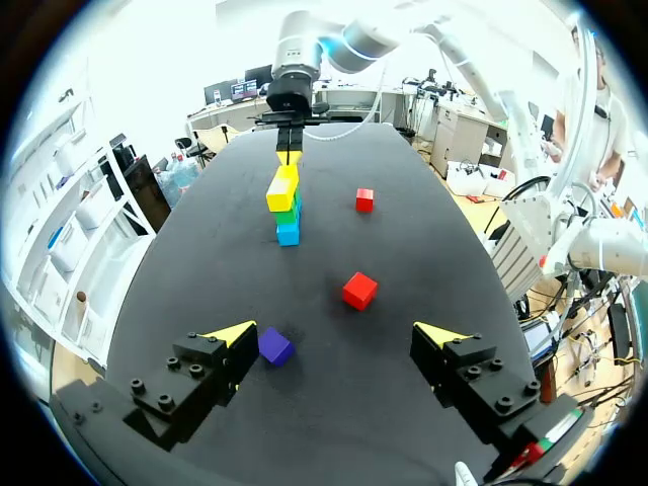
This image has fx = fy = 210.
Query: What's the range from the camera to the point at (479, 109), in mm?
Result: 1927
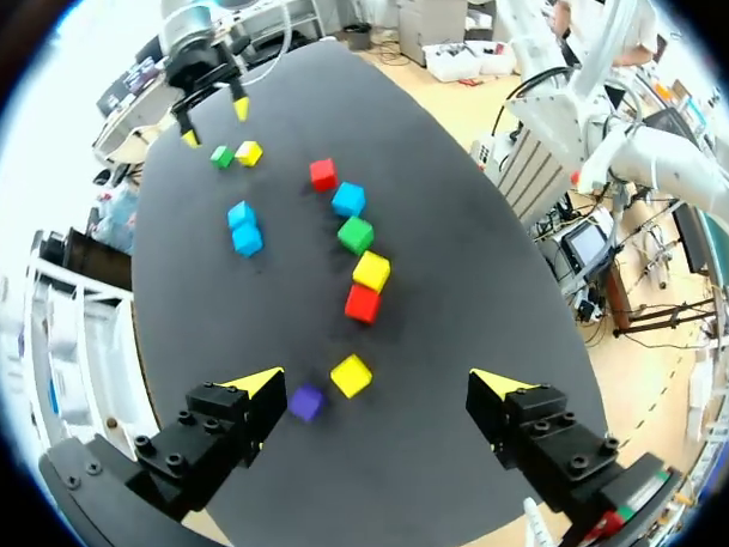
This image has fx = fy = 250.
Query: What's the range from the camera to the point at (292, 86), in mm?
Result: 450
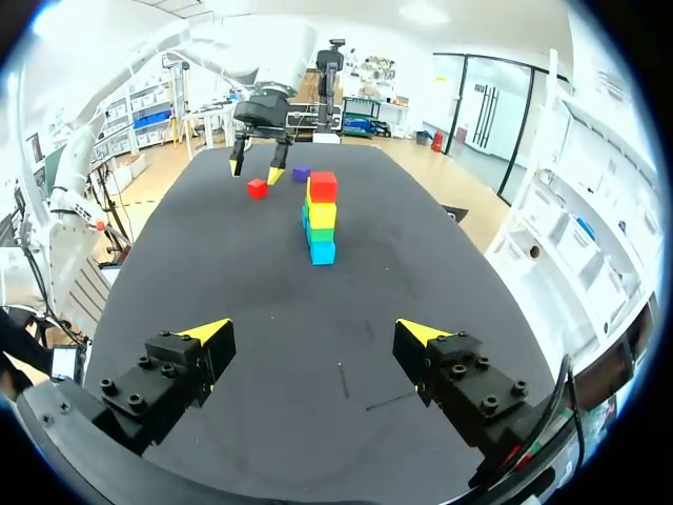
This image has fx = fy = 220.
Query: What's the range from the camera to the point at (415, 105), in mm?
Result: 3776
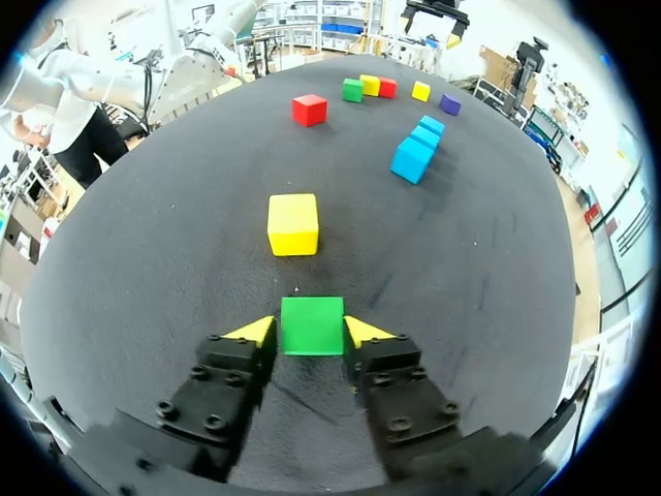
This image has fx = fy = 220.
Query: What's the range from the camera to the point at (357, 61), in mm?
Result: 443
